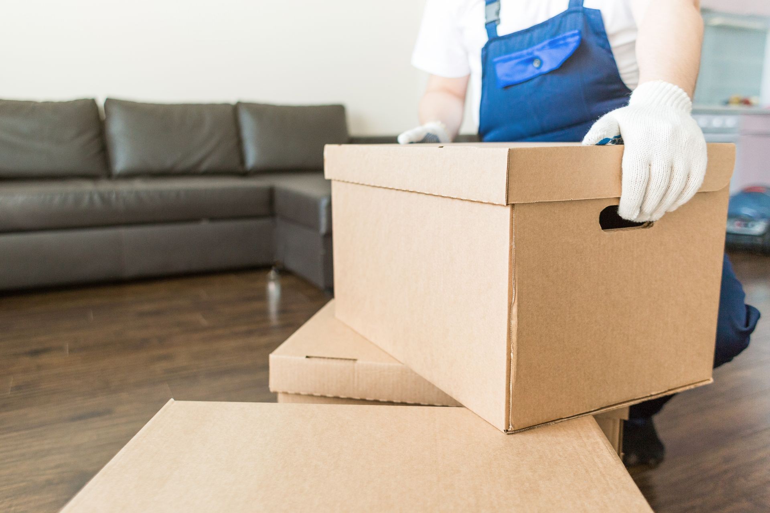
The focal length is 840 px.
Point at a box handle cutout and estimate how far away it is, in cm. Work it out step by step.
Location: (617, 221)
Opposite edges: (599, 217), (649, 227)
Apparent span = sqrt((649 - 599)^2 + (227 - 217)^2) = 51 px
Physical span: about 7.6 cm
Depth = focal length * physical span / apparent span = 840 * 7.6 / 51 = 125.2 cm
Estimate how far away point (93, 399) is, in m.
1.801
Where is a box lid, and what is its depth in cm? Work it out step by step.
Location: (500, 170)
Opposite edges: (324, 167), (731, 173)
Apparent span = sqrt((731 - 324)^2 + (173 - 167)^2) = 407 px
Physical span: about 47.5 cm
Depth = focal length * physical span / apparent span = 840 * 47.5 / 407 = 98.0 cm
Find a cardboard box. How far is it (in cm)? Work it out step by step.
Location: (525, 275)
Opposite edges: (334, 229), (716, 318)
Apparent span = sqrt((716 - 334)^2 + (318 - 229)^2) = 392 px
Physical span: about 48.4 cm
Depth = focal length * physical span / apparent span = 840 * 48.4 / 392 = 103.7 cm
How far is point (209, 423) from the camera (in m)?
0.997
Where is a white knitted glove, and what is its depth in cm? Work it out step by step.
Location: (654, 151)
Opposite edges: (651, 83), (658, 218)
Apparent span = sqrt((658 - 651)^2 + (218 - 83)^2) = 135 px
Physical span: about 16.1 cm
Depth = focal length * physical span / apparent span = 840 * 16.1 / 135 = 100.2 cm
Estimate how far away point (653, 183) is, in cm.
98.7
